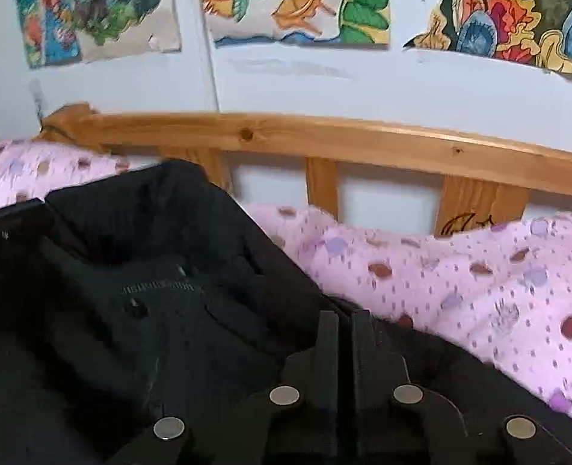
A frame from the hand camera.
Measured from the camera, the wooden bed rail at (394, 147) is 434 millimeters away.
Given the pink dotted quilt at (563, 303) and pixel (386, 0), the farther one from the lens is pixel (386, 0).
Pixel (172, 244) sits 223 millimeters from the camera.
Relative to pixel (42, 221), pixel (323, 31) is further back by 219 millimeters.
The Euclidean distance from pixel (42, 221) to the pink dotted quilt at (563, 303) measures 373 millimeters.
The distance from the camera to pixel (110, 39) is 546 millimeters.
